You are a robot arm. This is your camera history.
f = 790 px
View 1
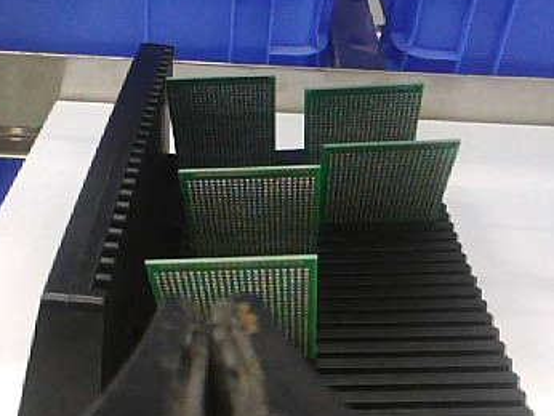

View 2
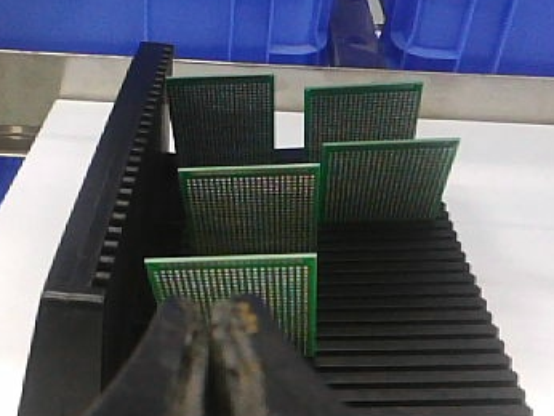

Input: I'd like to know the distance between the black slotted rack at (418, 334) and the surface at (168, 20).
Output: Between the black slotted rack at (418, 334) and the surface at (168, 20), the distance is 325 millimetres.
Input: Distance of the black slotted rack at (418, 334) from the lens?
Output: The distance from the camera to the black slotted rack at (418, 334) is 342 millimetres.
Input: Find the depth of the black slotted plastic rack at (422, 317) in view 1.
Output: The camera sees the black slotted plastic rack at (422, 317) in view 1 at a depth of 356 millimetres.
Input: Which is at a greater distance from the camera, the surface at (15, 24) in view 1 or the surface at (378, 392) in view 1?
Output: Out of the surface at (15, 24) in view 1 and the surface at (378, 392) in view 1, the one further from the camera is the surface at (15, 24) in view 1.
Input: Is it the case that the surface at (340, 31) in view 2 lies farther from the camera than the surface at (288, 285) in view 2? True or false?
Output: true
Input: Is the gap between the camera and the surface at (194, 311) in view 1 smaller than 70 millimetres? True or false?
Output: false
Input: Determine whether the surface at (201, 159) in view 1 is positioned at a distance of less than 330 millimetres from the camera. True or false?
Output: false
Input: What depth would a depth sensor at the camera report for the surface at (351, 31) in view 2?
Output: Relative to the camera, the surface at (351, 31) in view 2 sits at a depth of 637 millimetres.
